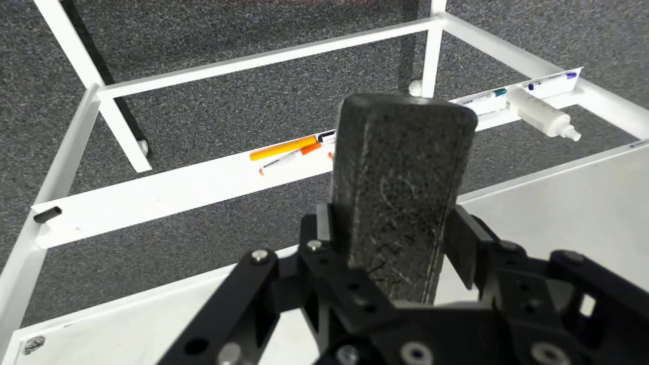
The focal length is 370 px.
- the spot at pixel x=203, y=209 z distance from camera (feet): 6
- the spot at pixel x=161, y=98 z distance from camera (feet): 4
- the spot at pixel x=7, y=98 z distance from camera (feet): 4
